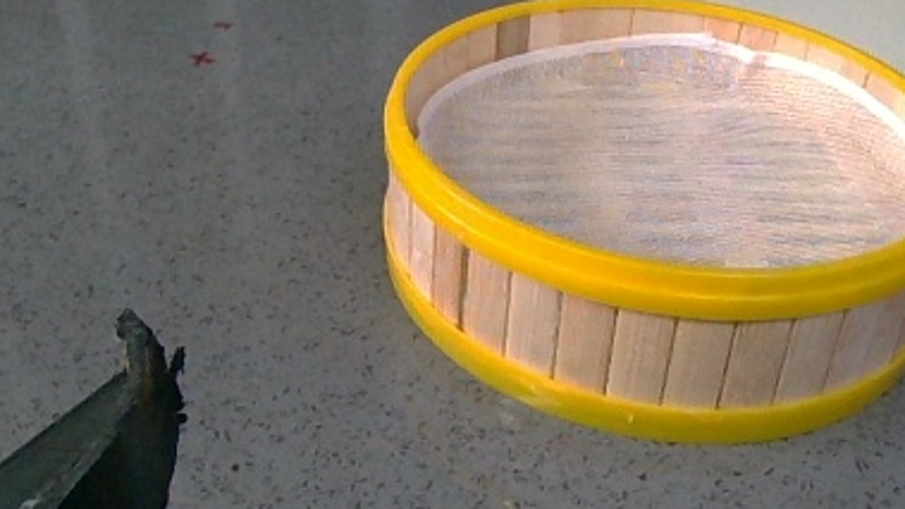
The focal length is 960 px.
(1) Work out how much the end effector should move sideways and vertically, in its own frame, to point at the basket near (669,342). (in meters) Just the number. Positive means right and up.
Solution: [0.048, -0.112]
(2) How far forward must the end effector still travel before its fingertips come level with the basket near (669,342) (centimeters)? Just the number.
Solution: 14.6
